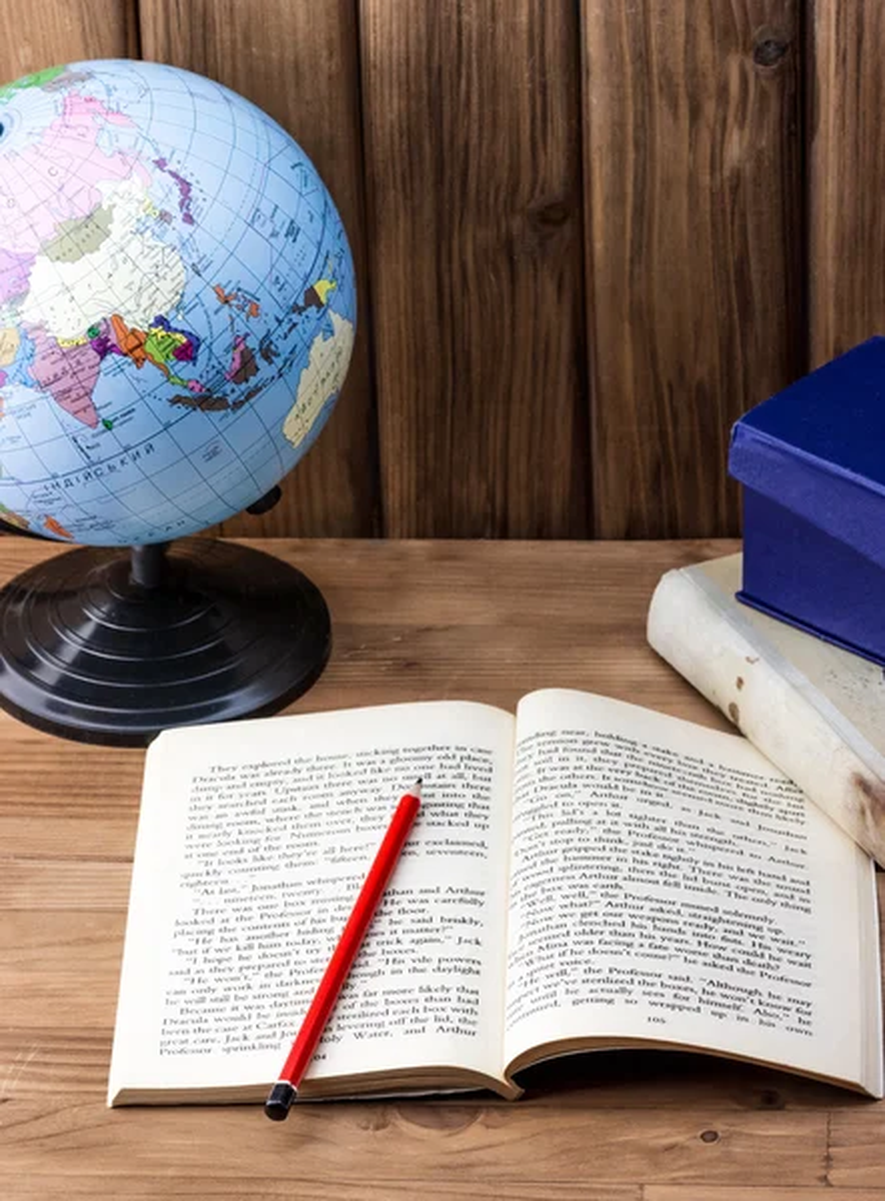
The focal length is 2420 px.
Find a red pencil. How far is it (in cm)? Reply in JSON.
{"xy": [341, 957], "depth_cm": 90.6}
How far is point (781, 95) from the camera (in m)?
1.144
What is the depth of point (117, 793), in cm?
103.4
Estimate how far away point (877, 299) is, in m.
1.176
